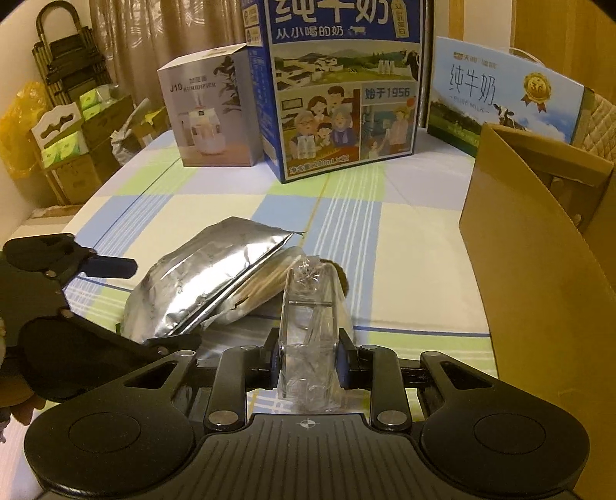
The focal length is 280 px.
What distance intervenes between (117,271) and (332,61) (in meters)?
0.321

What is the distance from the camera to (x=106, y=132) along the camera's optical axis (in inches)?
34.69

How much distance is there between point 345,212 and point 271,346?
0.245 meters

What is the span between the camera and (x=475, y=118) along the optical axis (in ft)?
1.238

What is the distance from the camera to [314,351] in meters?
0.117

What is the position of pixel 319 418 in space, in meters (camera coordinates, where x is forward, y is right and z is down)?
(0.059, 0.003, 0.034)

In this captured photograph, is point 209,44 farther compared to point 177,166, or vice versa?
point 209,44

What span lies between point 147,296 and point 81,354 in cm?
10.1

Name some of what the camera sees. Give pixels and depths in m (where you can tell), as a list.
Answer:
- tabletop [404, 269]: 0.266 m
- clear case [310, 331]
- carton [539, 269]: 0.137 m

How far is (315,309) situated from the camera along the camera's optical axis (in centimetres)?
13.8

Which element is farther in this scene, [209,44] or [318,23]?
[209,44]

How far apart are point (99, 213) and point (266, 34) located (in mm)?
376

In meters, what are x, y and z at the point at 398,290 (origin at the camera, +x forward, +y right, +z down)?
(0.251, 0.083, 0.021)

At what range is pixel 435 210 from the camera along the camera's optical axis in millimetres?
324

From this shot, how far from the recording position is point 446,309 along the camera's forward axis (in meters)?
0.231

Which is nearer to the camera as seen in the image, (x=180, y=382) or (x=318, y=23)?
(x=180, y=382)

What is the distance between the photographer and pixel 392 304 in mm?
241

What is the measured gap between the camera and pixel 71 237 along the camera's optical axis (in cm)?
17.4
